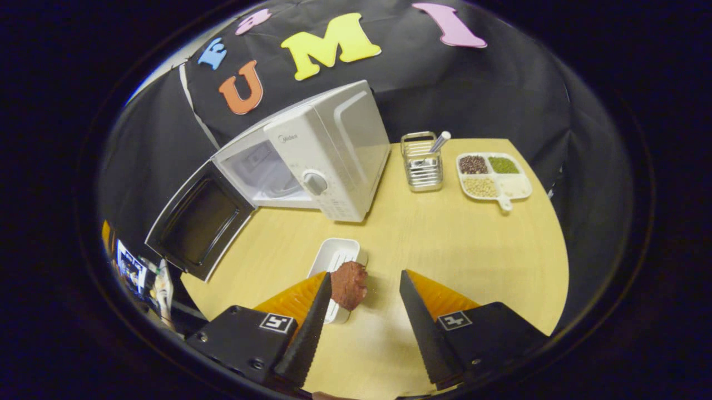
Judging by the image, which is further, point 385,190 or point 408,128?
point 408,128

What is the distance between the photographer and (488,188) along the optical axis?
0.924 feet

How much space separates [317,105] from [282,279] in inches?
14.32

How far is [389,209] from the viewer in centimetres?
35.8

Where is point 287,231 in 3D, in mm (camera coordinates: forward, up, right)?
(415, -80, -176)

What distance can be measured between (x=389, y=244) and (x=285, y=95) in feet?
2.402

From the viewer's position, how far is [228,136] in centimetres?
68.4

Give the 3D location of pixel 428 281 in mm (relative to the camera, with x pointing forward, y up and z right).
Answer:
(116, -68, 53)

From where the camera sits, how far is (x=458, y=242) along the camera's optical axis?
0.252 meters

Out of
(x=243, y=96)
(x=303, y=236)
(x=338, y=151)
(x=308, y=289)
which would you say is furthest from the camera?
(x=243, y=96)

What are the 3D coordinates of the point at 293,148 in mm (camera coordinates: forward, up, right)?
(230, 89, -90)

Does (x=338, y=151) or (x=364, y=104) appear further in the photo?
(x=364, y=104)

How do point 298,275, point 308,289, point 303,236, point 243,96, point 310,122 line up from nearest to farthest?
point 308,289 < point 310,122 < point 298,275 < point 303,236 < point 243,96

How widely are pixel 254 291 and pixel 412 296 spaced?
373 millimetres

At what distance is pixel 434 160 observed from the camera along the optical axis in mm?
344

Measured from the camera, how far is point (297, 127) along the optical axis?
199 mm

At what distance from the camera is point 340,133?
10.25 inches

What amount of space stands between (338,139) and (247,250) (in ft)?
1.375

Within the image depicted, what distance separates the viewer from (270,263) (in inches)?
14.09

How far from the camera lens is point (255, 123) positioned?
2.161ft

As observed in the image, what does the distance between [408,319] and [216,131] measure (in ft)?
3.659

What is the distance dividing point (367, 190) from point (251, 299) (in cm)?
38.2
